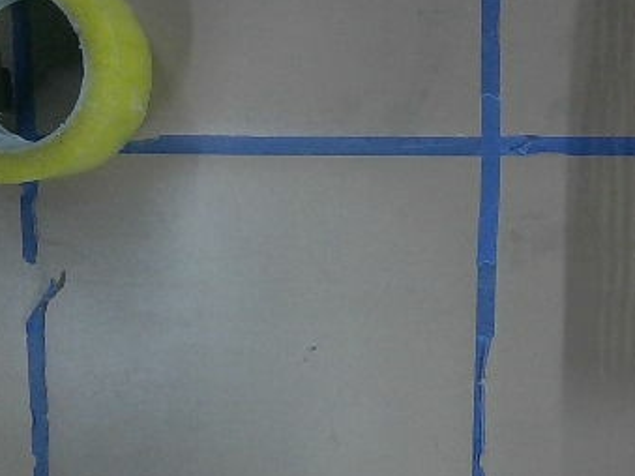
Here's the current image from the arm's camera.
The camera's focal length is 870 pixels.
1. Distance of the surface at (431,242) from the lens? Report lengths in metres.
0.456 m
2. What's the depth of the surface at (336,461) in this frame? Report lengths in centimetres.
47.8 cm
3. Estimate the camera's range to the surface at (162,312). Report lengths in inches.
18.9 in
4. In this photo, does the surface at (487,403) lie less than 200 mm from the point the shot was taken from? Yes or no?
No
